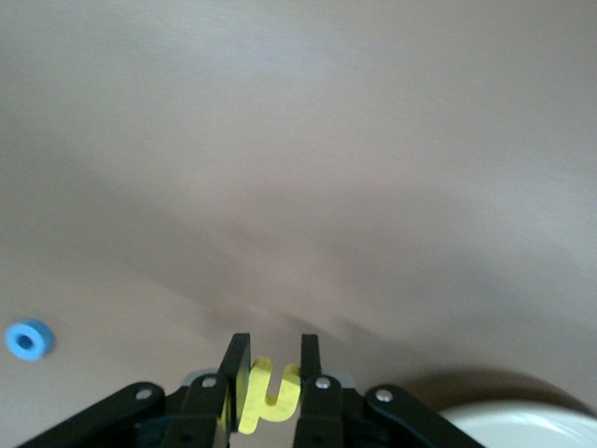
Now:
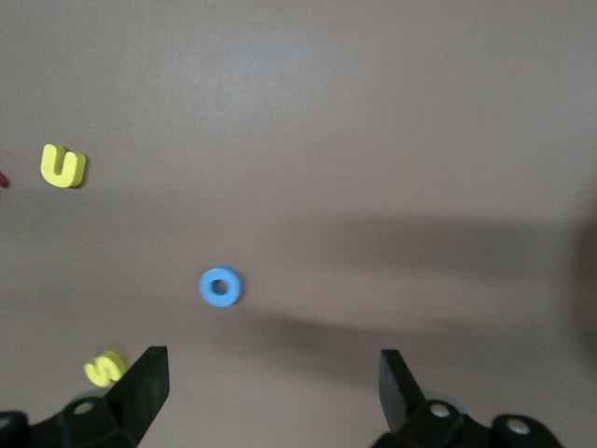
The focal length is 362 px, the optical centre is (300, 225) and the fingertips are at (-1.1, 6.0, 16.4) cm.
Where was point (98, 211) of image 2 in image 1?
out of view
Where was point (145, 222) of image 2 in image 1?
out of view
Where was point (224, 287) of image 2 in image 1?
[31, 343]
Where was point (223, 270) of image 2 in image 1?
[30, 327]
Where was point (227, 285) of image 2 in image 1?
[35, 340]
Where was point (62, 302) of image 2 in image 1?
out of view
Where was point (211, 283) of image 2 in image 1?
[17, 336]
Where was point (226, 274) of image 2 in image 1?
[33, 331]
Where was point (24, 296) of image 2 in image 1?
out of view
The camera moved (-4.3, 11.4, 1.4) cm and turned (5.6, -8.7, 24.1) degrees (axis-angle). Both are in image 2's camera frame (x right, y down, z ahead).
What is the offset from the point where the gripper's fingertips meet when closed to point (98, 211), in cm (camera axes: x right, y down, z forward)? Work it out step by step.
Same point in image 1: out of view, so can't triangulate
Depth by eye ≈ 23.1 cm
Right of the camera = (x − centre x) × depth / focal length = (98 − 300) × 23.1 / 362 = -12.9 cm
Down from the camera = (y − centre y) × depth / focal length = (211 − 225) × 23.1 / 362 = -0.9 cm
Offset = (right, down, depth) − fingertips = (-12.9, -0.9, 23.1) − (-1.1, 6.0, 16.4) = (-11.8, -6.9, 6.7) cm
Between the fingers? no
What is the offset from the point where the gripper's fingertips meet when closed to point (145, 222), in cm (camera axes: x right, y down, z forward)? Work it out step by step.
Same point in image 1: out of view, so can't triangulate
Depth by eye ≈ 22.7 cm
Right of the camera = (x − centre x) × depth / focal length = (145 − 300) × 22.7 / 362 = -9.7 cm
Down from the camera = (y − centre y) × depth / focal length = (222 − 225) × 22.7 / 362 = -0.2 cm
Offset = (right, down, depth) − fingertips = (-9.7, -0.2, 22.7) − (-1.1, 6.0, 16.4) = (-8.6, -6.2, 6.3) cm
Between the fingers? no
